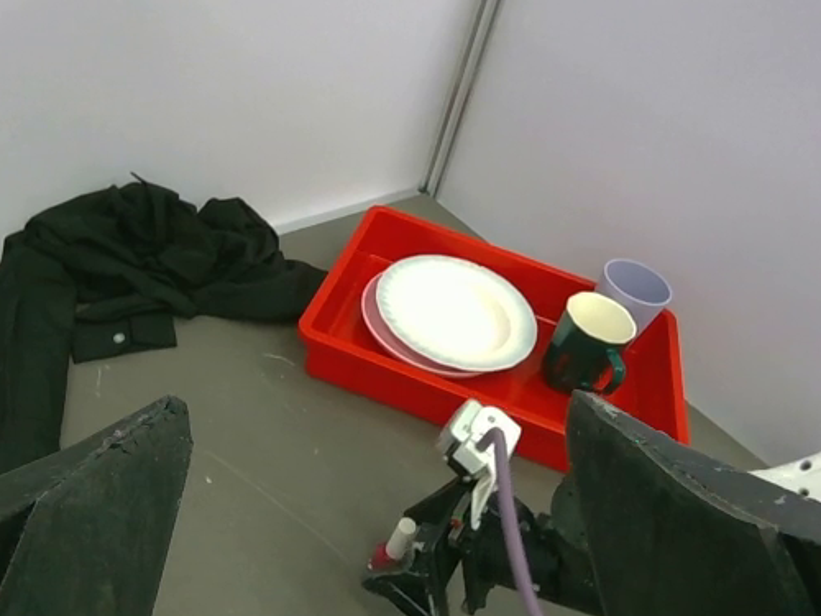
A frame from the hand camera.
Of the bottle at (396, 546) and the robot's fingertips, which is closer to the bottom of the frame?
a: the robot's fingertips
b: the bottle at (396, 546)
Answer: b
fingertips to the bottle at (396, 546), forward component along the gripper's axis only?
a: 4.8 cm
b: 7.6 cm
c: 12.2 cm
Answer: c
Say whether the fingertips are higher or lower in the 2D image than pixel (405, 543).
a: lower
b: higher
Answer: b
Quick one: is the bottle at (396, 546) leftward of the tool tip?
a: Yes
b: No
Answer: b
